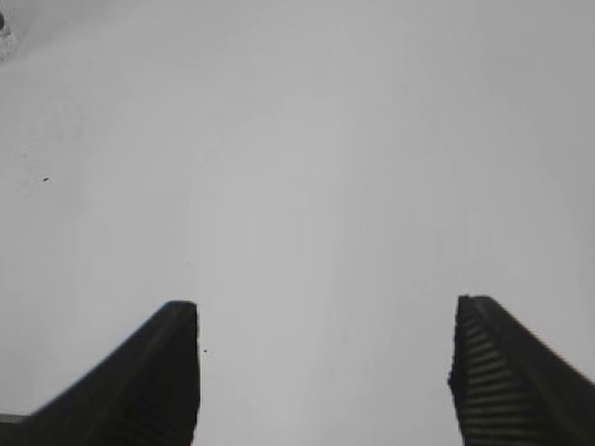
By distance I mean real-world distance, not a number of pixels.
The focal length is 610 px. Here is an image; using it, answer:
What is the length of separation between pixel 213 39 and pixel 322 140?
0.450ft

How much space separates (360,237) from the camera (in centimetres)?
36.3

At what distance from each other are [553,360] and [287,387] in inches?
9.17

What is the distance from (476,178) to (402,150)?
0.168ft

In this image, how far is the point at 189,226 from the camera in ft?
1.22

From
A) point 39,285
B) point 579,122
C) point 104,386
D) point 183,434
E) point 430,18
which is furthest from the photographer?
point 430,18

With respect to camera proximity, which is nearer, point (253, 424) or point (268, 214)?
point (253, 424)

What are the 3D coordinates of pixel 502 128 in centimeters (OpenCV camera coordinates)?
(14.0, -6.5, 41.2)

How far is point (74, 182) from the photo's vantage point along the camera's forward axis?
1.283 feet

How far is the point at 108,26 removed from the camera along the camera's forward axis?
1.579ft

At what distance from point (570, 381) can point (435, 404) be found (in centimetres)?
23.0

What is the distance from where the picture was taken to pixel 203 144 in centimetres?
41.1

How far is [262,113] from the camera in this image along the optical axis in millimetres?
429

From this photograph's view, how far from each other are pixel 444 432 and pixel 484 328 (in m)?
0.22

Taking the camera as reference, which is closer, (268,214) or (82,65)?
(268,214)

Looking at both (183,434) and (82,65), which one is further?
(82,65)

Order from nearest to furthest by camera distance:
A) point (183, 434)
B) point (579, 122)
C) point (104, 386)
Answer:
point (104, 386)
point (183, 434)
point (579, 122)

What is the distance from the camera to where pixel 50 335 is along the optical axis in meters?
0.33

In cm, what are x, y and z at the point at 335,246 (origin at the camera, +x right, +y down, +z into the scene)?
(2.2, 1.4, 36.0)

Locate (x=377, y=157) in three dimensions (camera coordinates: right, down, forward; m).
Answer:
(0.053, -0.043, 0.400)

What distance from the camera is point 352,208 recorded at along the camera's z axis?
0.38m

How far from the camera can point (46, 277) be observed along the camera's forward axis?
0.35 m

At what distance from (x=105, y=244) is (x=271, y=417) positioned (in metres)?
0.14
